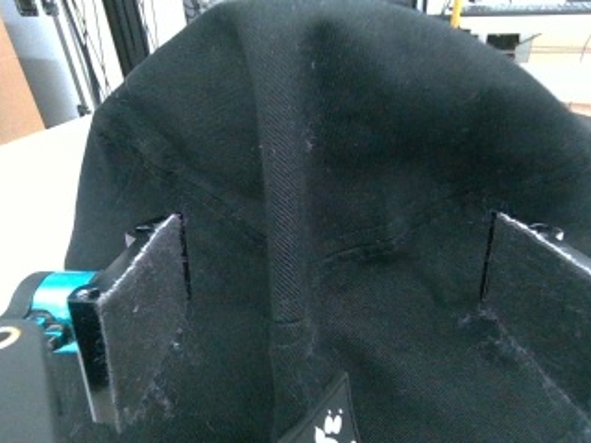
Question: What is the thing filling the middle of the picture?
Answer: A piece of dark fabric, likely a hat

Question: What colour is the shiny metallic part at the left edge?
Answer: Teal blue

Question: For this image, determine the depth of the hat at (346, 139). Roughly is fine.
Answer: 0.11 metres

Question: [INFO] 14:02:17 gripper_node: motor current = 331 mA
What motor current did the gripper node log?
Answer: 331 mA

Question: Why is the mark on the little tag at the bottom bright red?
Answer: It isn't red; the mark is white

